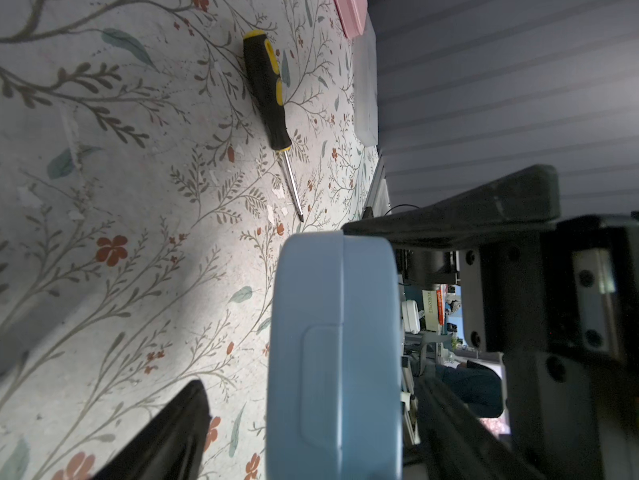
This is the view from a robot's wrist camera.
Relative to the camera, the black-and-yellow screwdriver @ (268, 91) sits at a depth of 8.2 in.
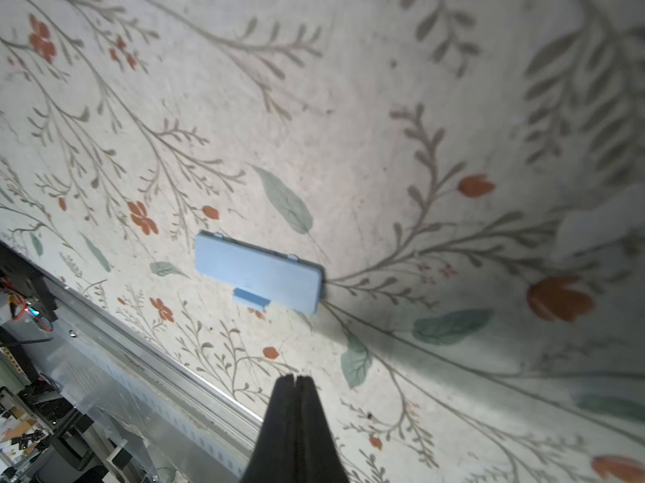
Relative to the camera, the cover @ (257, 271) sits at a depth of 4.2 in.
